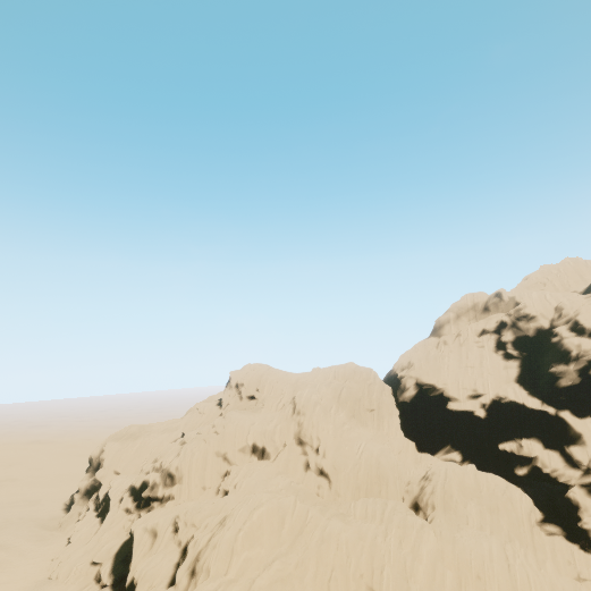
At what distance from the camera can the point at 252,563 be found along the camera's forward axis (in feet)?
95.9

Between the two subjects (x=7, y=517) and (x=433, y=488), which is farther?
(x=7, y=517)

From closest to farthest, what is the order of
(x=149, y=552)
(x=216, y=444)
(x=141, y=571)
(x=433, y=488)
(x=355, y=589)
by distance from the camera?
(x=355, y=589)
(x=141, y=571)
(x=149, y=552)
(x=433, y=488)
(x=216, y=444)

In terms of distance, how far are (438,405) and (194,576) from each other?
44.5 metres

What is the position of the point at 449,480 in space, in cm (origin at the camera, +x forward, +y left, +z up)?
(4600, -1897, -2313)

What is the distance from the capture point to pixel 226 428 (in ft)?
166

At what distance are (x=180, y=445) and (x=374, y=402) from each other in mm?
31694

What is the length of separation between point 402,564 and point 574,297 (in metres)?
47.2

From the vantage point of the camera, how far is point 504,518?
145ft

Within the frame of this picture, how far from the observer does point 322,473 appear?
46.4 m

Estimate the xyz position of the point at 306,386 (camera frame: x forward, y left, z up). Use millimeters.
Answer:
(61325, -1744, -15586)

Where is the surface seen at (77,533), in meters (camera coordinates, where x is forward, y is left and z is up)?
(54.00, 33.25, -36.52)

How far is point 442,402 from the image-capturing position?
196ft

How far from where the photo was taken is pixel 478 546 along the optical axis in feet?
122

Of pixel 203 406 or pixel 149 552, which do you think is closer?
pixel 149 552

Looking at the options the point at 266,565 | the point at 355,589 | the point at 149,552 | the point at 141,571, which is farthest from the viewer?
the point at 149,552

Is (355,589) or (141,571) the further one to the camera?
(141,571)

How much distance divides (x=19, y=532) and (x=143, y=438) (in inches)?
912

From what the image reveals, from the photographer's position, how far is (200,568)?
28.8m

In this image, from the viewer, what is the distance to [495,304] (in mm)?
66735

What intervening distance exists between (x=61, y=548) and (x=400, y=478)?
51.8 meters

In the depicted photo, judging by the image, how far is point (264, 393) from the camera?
61.7 metres

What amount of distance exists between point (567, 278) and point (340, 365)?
44484mm
